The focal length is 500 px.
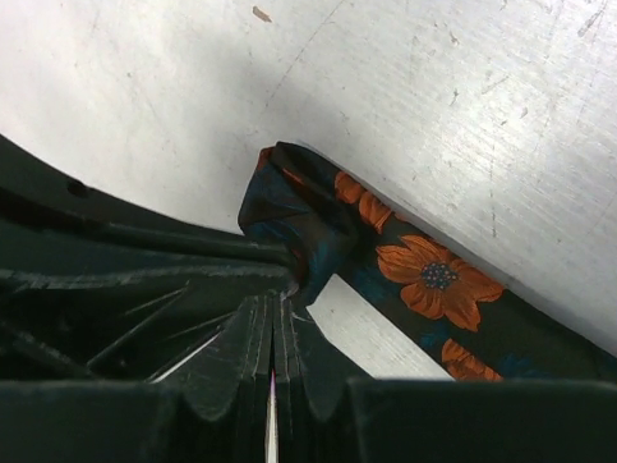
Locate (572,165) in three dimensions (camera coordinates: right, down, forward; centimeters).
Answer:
(7.6, -1.9, 14.9)

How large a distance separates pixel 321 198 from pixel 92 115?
0.750 ft

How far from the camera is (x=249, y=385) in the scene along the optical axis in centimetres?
7.9

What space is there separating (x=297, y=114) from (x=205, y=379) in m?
0.15

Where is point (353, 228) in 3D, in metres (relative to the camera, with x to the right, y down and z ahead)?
(0.017, -0.001, 0.195)

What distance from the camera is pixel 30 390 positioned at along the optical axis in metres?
0.03

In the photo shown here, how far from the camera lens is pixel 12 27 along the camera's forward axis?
40.7cm

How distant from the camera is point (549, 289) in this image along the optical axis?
164 millimetres

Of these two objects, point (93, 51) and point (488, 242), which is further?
point (93, 51)

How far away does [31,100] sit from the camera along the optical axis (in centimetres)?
41.9

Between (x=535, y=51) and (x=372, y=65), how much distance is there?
0.187 feet

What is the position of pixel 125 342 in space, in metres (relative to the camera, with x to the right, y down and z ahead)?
(-0.064, 0.038, 0.171)

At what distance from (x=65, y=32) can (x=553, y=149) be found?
331mm

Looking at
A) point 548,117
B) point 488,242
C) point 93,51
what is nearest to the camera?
point 548,117

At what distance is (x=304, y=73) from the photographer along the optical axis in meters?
0.21

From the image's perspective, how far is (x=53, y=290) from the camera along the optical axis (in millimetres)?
150

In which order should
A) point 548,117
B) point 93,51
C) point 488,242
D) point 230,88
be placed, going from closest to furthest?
1. point 548,117
2. point 488,242
3. point 230,88
4. point 93,51

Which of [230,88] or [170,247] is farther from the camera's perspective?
[230,88]

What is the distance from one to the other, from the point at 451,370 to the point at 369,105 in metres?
0.10

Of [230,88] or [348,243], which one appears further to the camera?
[230,88]

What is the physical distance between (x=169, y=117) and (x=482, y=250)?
0.19 metres

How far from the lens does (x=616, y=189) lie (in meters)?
0.14

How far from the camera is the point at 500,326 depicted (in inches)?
6.53
